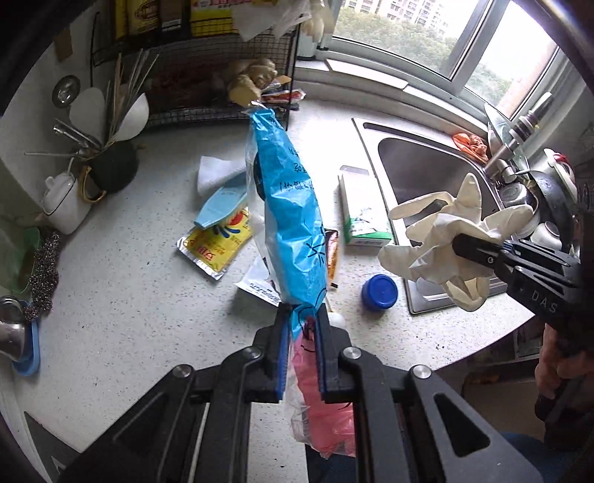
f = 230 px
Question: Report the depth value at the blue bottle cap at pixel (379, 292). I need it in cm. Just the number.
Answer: 24.6

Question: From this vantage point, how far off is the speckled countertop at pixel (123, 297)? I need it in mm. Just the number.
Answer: 208

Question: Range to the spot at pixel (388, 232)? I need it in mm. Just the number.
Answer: 276

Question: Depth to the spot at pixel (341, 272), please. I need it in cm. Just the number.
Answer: 26.9

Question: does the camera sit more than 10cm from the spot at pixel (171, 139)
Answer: yes

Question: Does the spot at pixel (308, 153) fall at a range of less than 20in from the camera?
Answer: yes

